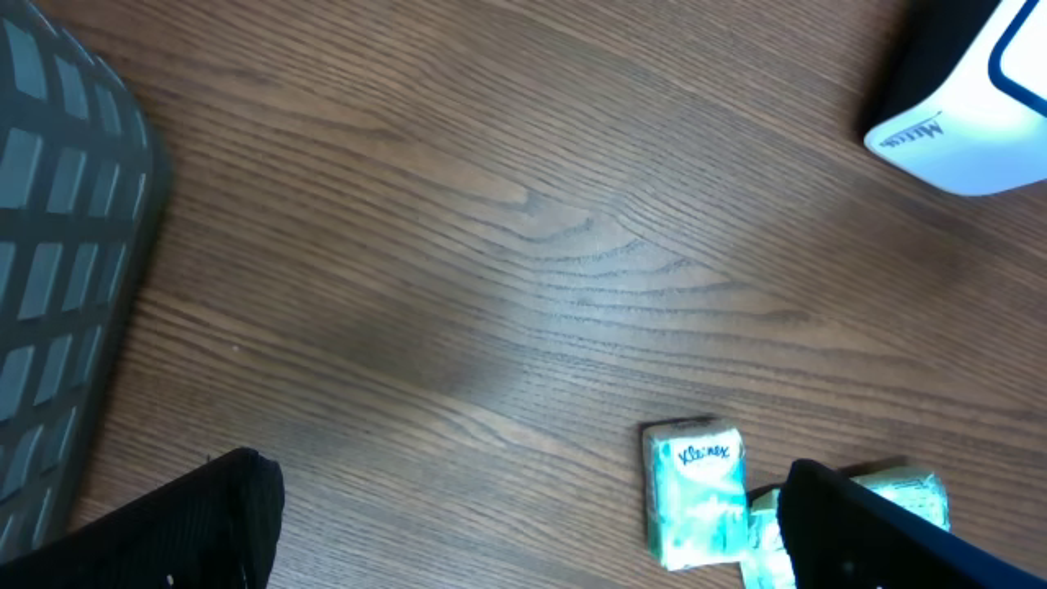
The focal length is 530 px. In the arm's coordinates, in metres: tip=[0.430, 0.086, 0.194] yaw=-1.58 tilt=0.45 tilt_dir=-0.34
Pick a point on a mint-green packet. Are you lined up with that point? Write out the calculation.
Mint-green packet: pixel (692, 449)
Where the gripper would land: (468, 345)
Gap right in the image ≈ 0.119 m
Gap up in the image ≈ -0.054 m
Image right, in the arm's axes = (cos(yaw), sin(yaw)) = (cos(-1.58), sin(-1.58)) = (-0.009, -1.000)
Image up, in the arm's axes = (-sin(yaw), cos(yaw)) = (1.000, -0.009)
Move = gap right · image right + gap up · image up = 0.119 · (-0.009, -1.000) + (-0.054) · (1.000, -0.009) = (-0.055, -0.119) m
Goal = tip + move = (0.430, 0.086) + (-0.055, -0.119) = (0.375, -0.033) m
Length of the move = √((-0.055)² + (-0.119)²) = 0.131 m
Lined up (within 0.02 m)? 0.131 ≥ 0.02, so no
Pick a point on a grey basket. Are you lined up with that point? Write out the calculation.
Grey basket: pixel (85, 170)
Where the gripper would land: (468, 345)
Gap right in the image ≈ -0.138 m
Gap up in the image ≈ 0.074 m
Image right, in the arm's axes = (cos(yaw), sin(yaw)) = (cos(-1.58), sin(-1.58)) = (-0.009, -1.000)
Image up, in the arm's axes = (-sin(yaw), cos(yaw)) = (1.000, -0.009)
Move = gap right · image right + gap up · image up = -0.138 · (-0.009, -1.000) + 0.074 · (1.000, -0.009) = (0.075, 0.137) m
Goal = tip + move = (0.430, 0.086) + (0.075, 0.137) = (0.505, 0.223) m
Length of the move = √(0.075² + 0.137²) = 0.156 m
Lined up (within 0.02 m)? 0.156 ≥ 0.02, so no
